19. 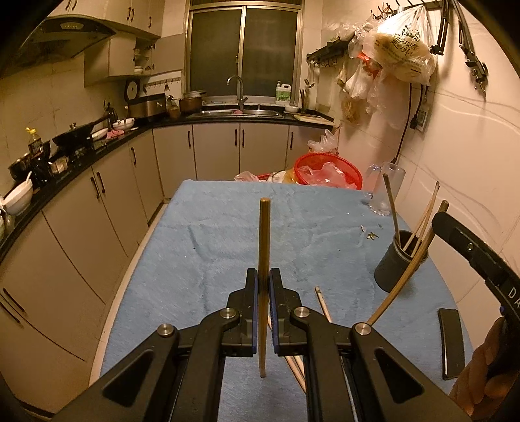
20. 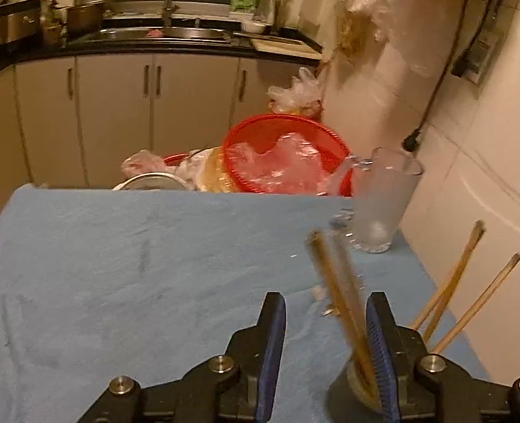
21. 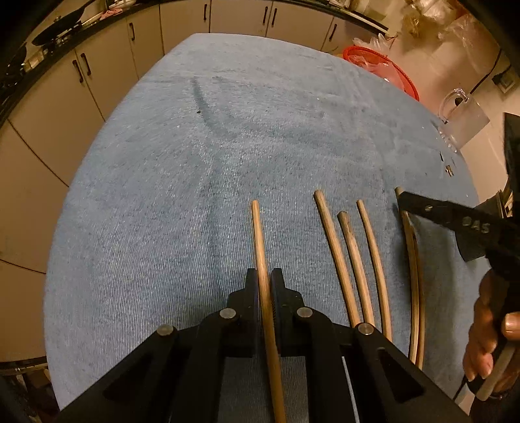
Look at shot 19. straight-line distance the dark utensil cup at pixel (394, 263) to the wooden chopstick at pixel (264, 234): 30.9 centimeters
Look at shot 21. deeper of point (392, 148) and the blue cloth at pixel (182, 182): Point (392, 148)
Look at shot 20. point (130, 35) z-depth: 128.0 centimeters
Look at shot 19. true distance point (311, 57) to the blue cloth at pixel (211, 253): 191.5 centimeters
